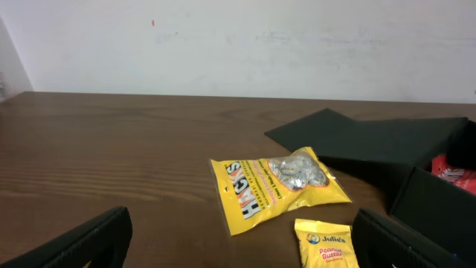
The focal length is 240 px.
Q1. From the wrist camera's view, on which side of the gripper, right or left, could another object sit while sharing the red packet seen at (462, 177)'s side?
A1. Right

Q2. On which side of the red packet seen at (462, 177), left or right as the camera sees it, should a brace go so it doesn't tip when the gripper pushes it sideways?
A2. Right

